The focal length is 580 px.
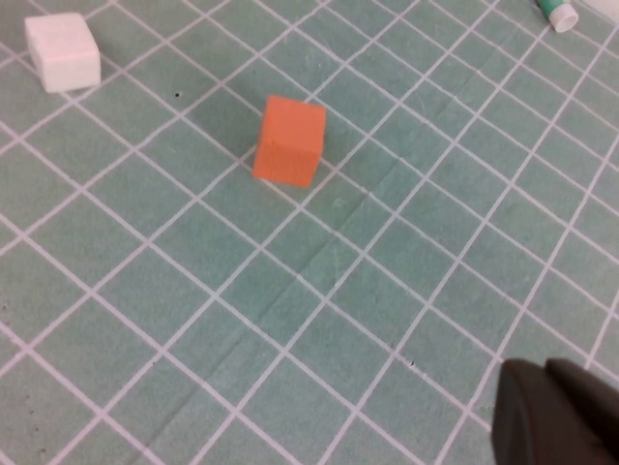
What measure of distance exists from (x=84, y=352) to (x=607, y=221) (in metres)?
0.360

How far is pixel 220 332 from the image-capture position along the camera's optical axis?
12.27 inches

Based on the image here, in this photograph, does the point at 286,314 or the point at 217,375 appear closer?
the point at 217,375

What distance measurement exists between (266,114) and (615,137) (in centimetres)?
30.2

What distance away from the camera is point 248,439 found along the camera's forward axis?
0.288 meters

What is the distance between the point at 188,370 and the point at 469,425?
15.4cm

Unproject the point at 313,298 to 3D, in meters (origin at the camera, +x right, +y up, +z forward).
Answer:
(0.007, -0.034, 0.334)

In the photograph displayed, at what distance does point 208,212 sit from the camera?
1.133 ft

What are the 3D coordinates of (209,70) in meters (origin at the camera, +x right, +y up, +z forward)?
(-0.063, 0.115, 0.399)

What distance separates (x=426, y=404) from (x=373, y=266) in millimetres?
84

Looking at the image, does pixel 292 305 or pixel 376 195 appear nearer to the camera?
pixel 292 305

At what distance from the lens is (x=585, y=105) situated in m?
0.484

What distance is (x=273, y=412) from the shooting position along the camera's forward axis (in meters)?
0.298

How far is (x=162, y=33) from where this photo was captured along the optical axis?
1.326ft

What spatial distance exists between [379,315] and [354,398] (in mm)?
52

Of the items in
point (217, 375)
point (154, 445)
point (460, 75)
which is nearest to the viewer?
point (154, 445)

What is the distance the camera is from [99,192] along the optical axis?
1.100 feet

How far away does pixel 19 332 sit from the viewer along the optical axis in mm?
289

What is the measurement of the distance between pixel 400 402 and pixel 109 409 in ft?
0.490

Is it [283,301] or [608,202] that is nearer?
[283,301]

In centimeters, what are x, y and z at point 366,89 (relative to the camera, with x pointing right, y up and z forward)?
(4.7, 11.0, 42.7)

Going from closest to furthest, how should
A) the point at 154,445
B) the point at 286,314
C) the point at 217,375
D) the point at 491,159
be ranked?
the point at 154,445 → the point at 217,375 → the point at 286,314 → the point at 491,159

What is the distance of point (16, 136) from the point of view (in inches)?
13.38
